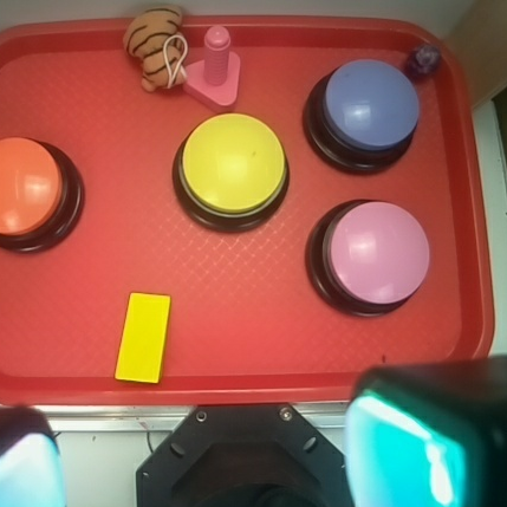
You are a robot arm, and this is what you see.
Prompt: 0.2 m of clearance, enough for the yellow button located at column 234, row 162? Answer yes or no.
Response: yes

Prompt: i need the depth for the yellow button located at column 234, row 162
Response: approx. 27.2 cm

